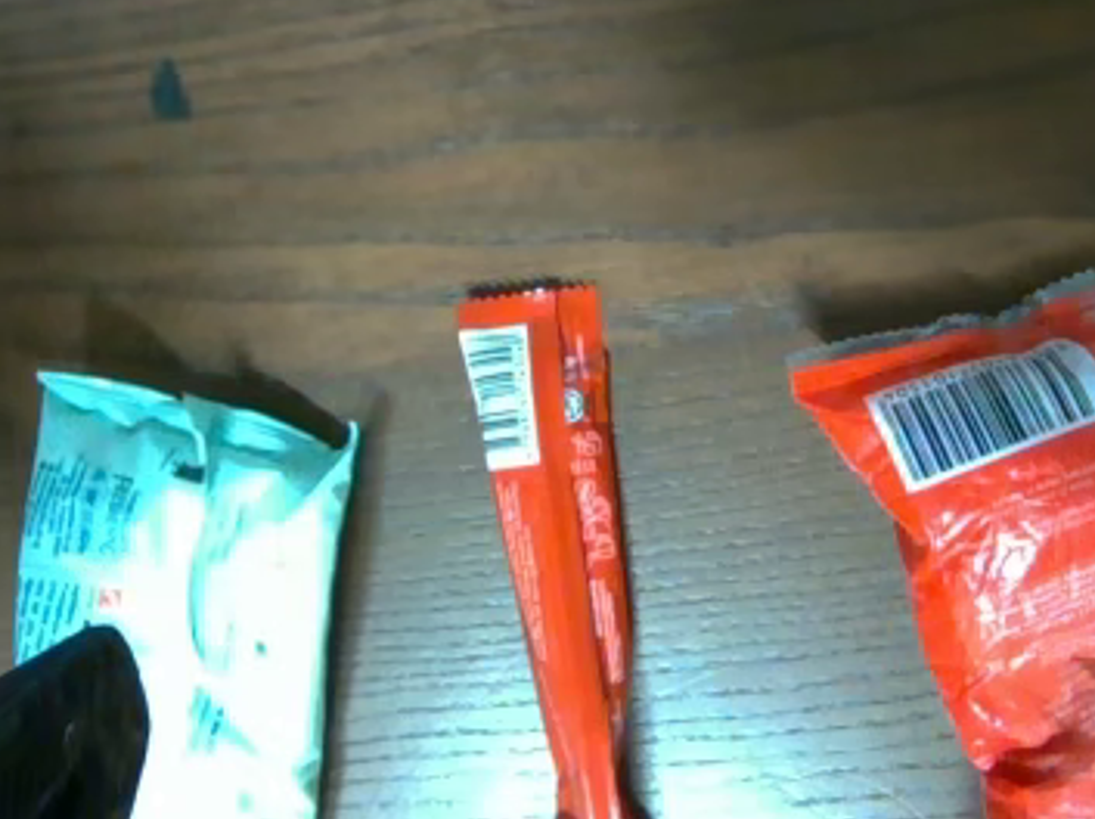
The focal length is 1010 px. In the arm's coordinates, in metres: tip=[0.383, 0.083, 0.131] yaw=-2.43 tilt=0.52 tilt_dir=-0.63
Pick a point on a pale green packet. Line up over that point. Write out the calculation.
Pale green packet: at (187, 494)
Where the gripper would land: (706, 527)
Gap right in the image ≈ -0.117 m
Gap up in the image ≈ 0.007 m
Image right, in the arm's axes = (cos(yaw), sin(yaw)) = (cos(-2.43), sin(-2.43)) = (-0.757, -0.653)
Image up, in the arm's axes = (-sin(yaw), cos(yaw)) = (0.653, -0.757)
Move = gap right × image right + gap up × image up = -0.117 × (-0.757, -0.653) + 0.007 × (0.653, -0.757) = (0.093, 0.071) m
Target = tip + move = (0.383, 0.083) + (0.093, 0.071) = (0.476, 0.154) m
Distance to move = √(0.093² + 0.071²) = 0.117 m
Lined up already (within 0.02 m)? 0.117 ≥ 0.02, so no
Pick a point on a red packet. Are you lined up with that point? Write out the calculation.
Red packet: at (531, 330)
Where the gripper would land: (706, 527)
Gap right in the image ≈ -0.040 m
Gap up in the image ≈ 0.045 m
Image right, in the arm's axes = (cos(yaw), sin(yaw)) = (cos(-2.43), sin(-2.43)) = (-0.757, -0.653)
Image up, in the arm's axes = (-sin(yaw), cos(yaw)) = (0.653, -0.757)
Move = gap right × image right + gap up × image up = -0.040 × (-0.757, -0.653) + 0.045 × (0.653, -0.757) = (0.060, -0.008) m
Target = tip + move = (0.383, 0.083) + (0.060, -0.008) = (0.443, 0.075) m
Distance to move = √(0.060² + (-0.008)²) = 0.061 m
Lined up (within 0.02 m)? 0.061 ≥ 0.02, so no
